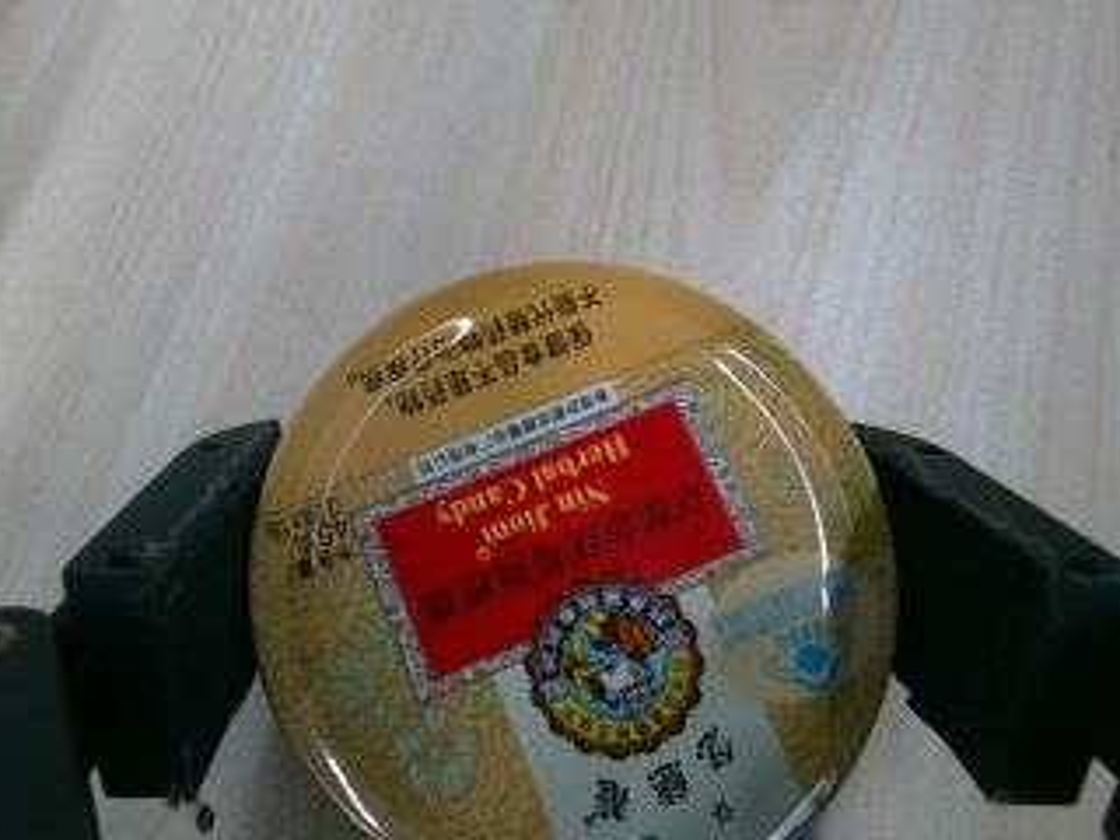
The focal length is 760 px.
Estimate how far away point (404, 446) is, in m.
0.085
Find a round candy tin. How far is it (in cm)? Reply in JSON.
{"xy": [575, 586], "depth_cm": 8.1}
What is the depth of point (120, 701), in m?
0.065
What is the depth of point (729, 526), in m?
0.082
